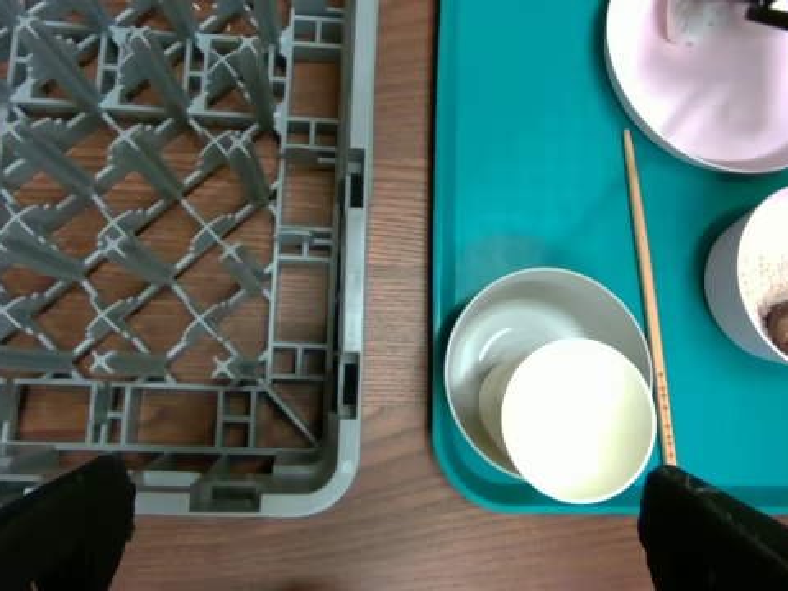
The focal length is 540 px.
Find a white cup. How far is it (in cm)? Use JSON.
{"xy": [568, 412], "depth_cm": 25.2}
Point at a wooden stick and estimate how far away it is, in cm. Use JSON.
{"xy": [667, 432], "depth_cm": 34.3}
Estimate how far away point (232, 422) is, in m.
0.32
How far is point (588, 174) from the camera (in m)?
0.37
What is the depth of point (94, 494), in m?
0.08
